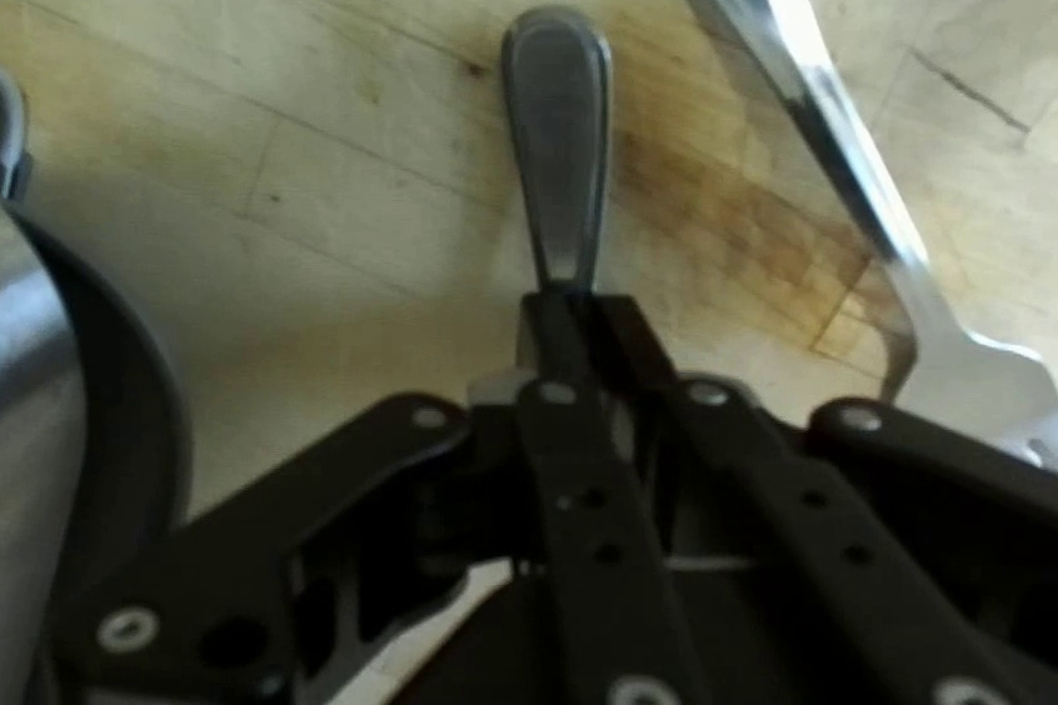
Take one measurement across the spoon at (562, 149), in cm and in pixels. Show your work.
True size: about 1.7 cm
Edges: (514, 149), (610, 149)
Apparent size = 610 - 514 = 96 px
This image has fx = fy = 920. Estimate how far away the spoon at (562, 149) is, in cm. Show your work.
Distance = focal length * true size / apparent size = 920 * 1.7 / 96 = 16.3 cm
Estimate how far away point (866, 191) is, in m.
0.16
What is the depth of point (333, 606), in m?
0.10
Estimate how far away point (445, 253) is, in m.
0.18
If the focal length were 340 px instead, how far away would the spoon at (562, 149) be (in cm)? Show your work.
Distance = focal length * true size / apparent size = 340 * 1.7 / 96 = 6.0 cm
